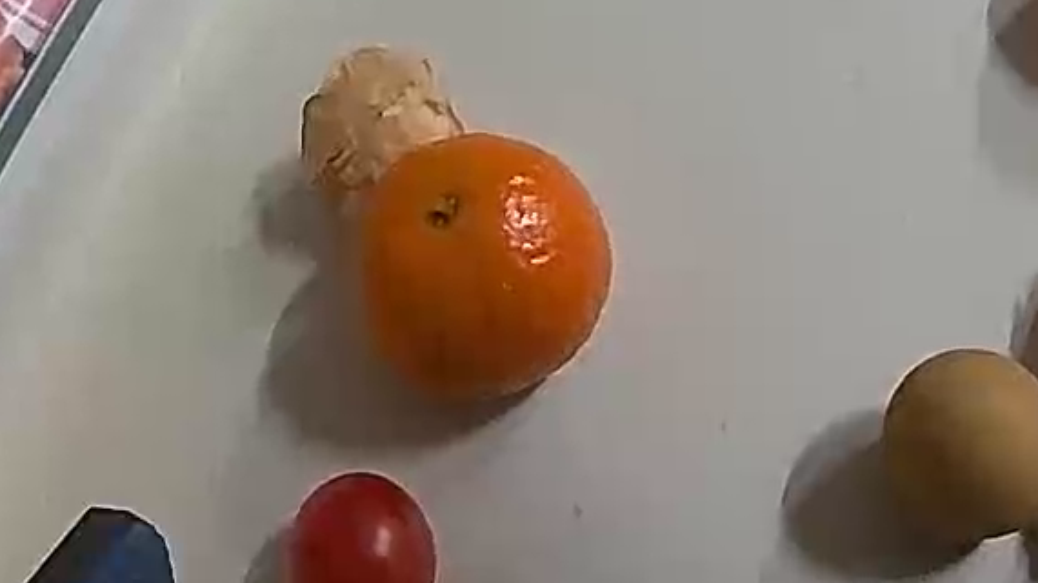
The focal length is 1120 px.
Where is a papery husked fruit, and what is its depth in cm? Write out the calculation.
Position in the image: (382, 120)
Endpoints: (305, 173), (431, 69)
Size in pixels = √((431 - 305)² + (173 - 69)²) = 163 px
True size ≈ 2.7 cm
Distance from the camera = focal length · true size / size in pixels = 1120 · 2.7 / 163 = 18.6 cm
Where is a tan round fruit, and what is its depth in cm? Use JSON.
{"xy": [973, 442], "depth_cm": 14.3}
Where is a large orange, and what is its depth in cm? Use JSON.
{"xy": [486, 260], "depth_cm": 15.3}
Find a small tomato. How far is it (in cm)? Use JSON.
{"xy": [359, 551], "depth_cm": 14.7}
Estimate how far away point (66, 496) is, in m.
0.17
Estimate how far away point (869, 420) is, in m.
0.17
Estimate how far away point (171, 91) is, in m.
0.21
